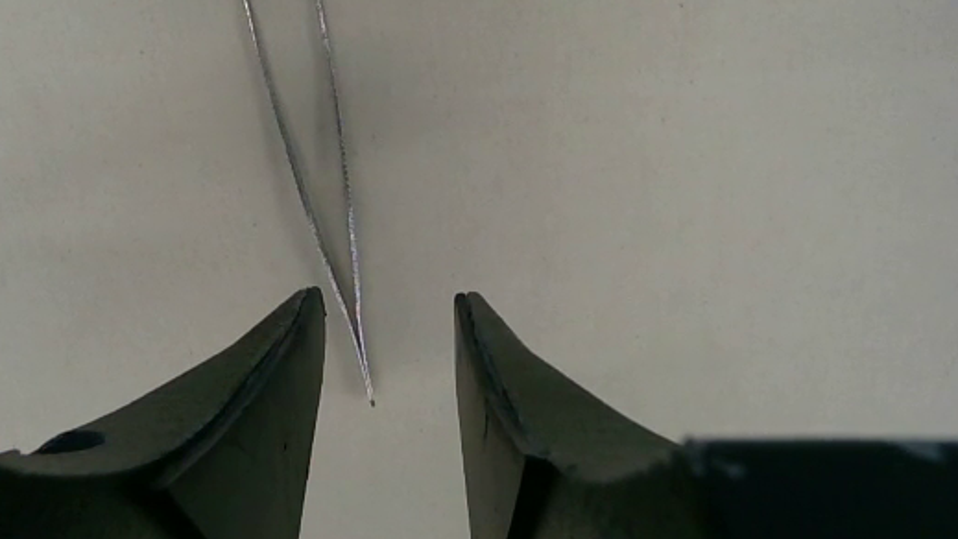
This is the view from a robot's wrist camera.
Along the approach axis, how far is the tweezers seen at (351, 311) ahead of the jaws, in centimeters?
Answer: 4.7 cm
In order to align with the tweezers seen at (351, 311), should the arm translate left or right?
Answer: left
